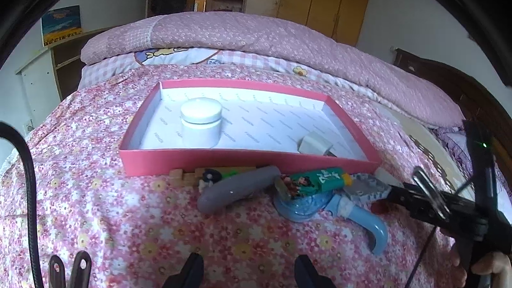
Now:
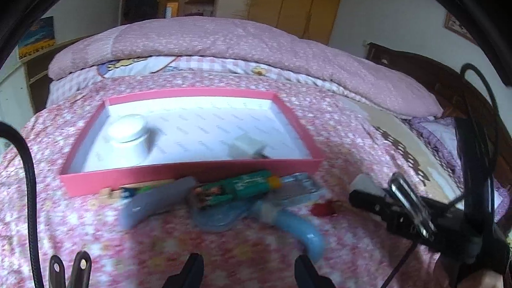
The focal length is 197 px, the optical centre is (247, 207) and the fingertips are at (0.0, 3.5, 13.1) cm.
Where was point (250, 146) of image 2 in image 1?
[323, 144]
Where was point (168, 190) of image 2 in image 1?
[254, 177]
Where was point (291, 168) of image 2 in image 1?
[356, 167]
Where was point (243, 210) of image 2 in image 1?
[324, 203]
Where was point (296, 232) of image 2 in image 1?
[367, 227]
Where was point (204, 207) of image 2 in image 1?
[293, 197]
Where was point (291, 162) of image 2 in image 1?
[356, 162]
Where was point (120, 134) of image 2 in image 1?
[196, 115]
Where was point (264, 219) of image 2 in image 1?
[341, 212]
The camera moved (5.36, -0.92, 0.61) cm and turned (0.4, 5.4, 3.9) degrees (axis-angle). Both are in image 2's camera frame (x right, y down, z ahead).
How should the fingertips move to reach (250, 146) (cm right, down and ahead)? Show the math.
Same point in image 1: (323, 144)
Lens distortion: too large to triangulate
Estimated depth ≈ 19.3 cm
Right of the camera ≈ 0.3 cm
Down from the camera ≈ -6.2 cm
From the fingertips = (right, down, depth) - fingertips = (0.3, -6.2, 19.3) - (0.0, 3.5, 13.1) = (0.3, -9.7, 6.2) cm
Would closing now pinch that exact spot? no
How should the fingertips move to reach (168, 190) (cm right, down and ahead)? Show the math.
Same point in image 1: (254, 177)
Lens distortion: too large to triangulate
Estimated depth ≈ 14.3 cm
Right of the camera ≈ -6.1 cm
Down from the camera ≈ -1.3 cm
From the fingertips = (right, down, depth) - fingertips = (-6.1, -1.3, 14.3) - (0.0, 3.5, 13.1) = (-6.1, -4.8, 1.2) cm
Would closing now pinch that exact spot? no
